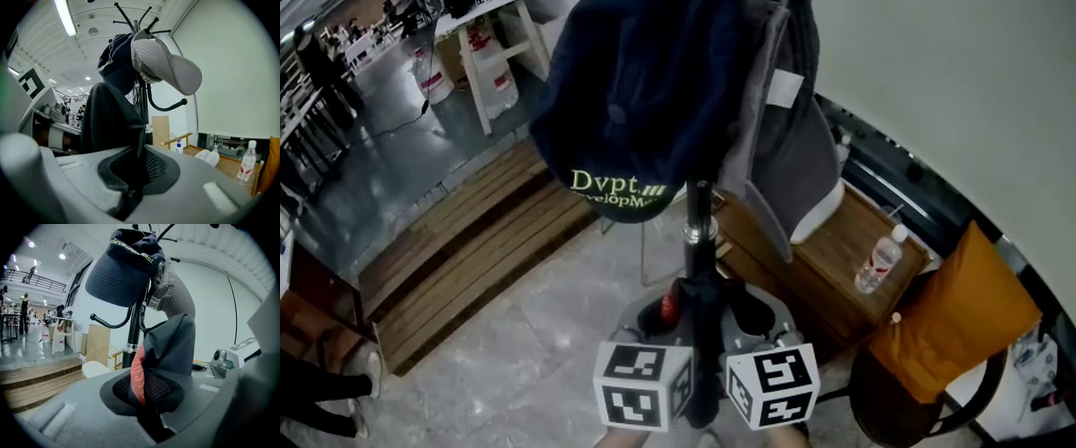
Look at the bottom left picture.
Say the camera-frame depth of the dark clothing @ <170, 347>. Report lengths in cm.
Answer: 9.8
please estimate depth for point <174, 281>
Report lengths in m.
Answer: 0.116
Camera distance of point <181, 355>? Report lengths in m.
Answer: 0.095
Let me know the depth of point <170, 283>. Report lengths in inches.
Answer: 4.7
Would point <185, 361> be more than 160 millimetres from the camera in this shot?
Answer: Nope
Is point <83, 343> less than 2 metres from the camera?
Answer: Yep
